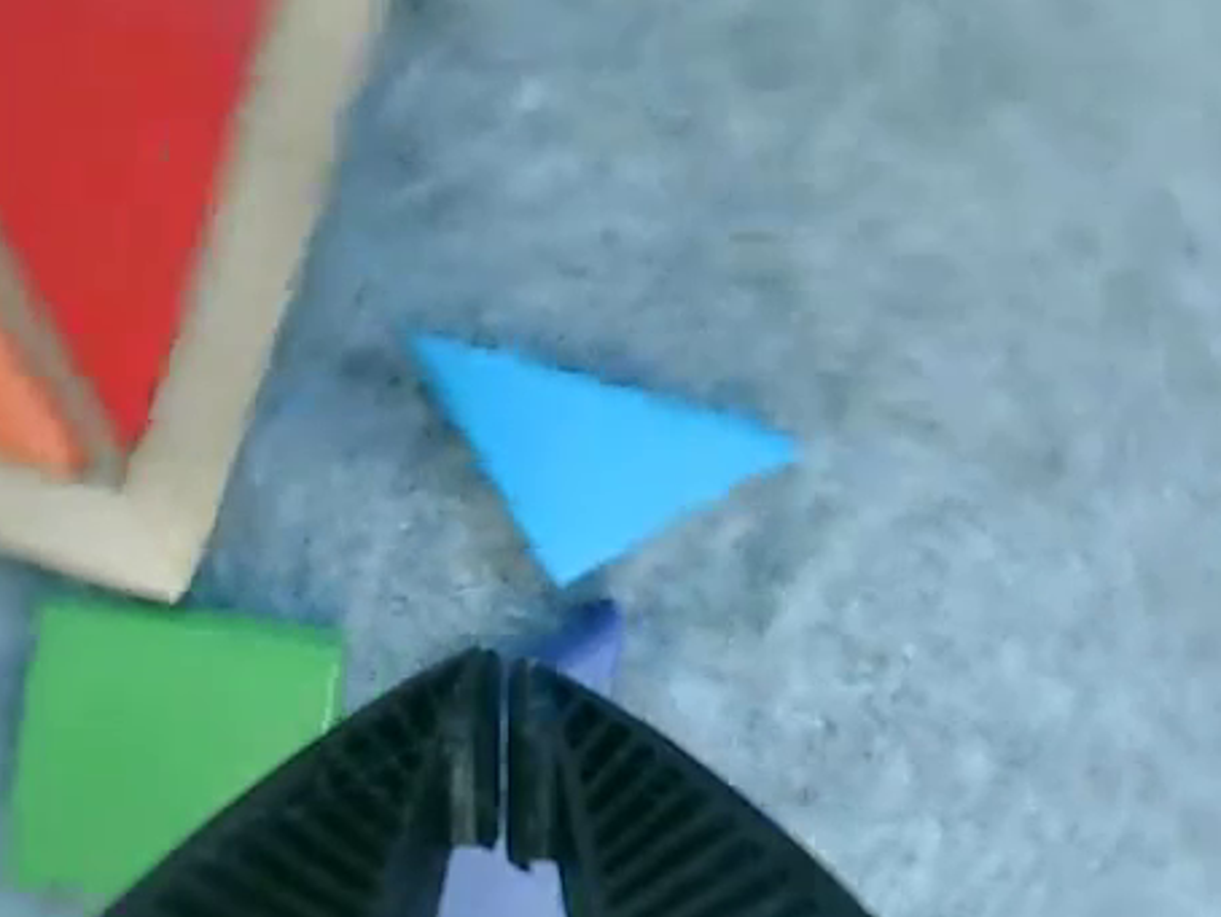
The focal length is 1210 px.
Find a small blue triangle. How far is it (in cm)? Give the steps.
Pixel: (595, 463)
Edge pixels: (553, 578), (607, 386)
Size in the image = √((607 - 553)² + (578 - 386)²) = 199 px
True size ≈ 2.4 cm
Depth = focal length · true size / size in the image = 1210 · 2.4 / 199 = 14.6 cm
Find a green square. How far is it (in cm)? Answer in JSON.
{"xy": [160, 711], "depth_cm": 14.1}
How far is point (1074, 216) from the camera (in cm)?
15.2
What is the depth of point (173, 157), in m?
0.129
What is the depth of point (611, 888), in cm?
9.6
